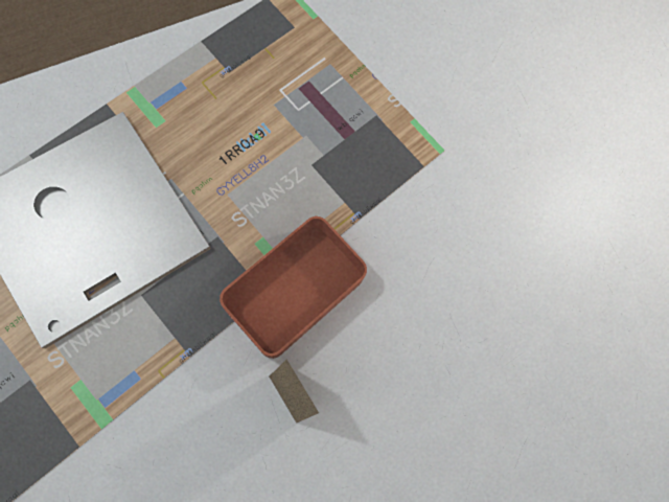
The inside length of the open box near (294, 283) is 0.14 m.
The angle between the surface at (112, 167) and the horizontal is 0 degrees.
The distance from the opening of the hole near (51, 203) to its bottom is 0.01 m.
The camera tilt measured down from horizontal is 75 degrees.
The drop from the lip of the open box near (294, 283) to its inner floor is 0.04 m.
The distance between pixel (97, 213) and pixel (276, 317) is 0.24 m.
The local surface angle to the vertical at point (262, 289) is 90 degrees.
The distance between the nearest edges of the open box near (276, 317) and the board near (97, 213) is 0.06 m.
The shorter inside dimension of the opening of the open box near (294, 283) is 0.09 m.
